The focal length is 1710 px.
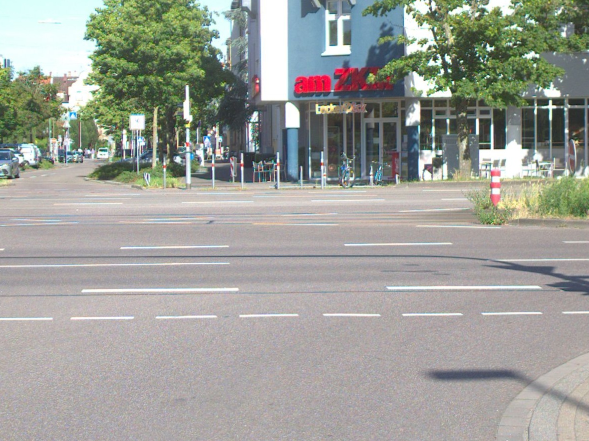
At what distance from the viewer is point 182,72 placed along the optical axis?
249ft

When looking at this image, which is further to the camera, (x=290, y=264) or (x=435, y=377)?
(x=290, y=264)

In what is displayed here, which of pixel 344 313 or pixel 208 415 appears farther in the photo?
pixel 344 313

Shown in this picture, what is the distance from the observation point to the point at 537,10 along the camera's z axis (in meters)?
50.4

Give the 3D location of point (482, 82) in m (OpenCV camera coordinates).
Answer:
(5.53, -4.04, 50.38)

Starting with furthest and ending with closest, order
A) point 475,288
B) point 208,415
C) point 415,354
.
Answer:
point 475,288 → point 415,354 → point 208,415

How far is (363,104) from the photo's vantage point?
61.5 metres

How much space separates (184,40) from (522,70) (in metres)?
28.6

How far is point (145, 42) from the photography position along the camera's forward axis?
75450mm

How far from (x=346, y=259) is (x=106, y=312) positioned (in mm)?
5957

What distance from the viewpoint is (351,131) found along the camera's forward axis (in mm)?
64623

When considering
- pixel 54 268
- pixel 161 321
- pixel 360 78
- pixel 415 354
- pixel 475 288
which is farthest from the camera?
pixel 360 78

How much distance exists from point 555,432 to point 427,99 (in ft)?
171

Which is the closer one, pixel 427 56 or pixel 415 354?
pixel 415 354

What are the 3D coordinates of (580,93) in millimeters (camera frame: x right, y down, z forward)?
(10364, -4567, 62180)

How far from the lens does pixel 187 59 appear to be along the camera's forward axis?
7826 cm

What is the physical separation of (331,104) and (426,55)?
9.63m

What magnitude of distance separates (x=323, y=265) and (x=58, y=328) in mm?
6446

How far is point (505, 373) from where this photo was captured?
1153cm

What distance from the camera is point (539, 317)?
48.1 feet

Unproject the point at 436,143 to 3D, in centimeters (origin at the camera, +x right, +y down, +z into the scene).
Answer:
(514, -278, 6222)

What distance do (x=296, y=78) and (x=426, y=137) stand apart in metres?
5.48

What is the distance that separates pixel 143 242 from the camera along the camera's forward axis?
79.7 feet
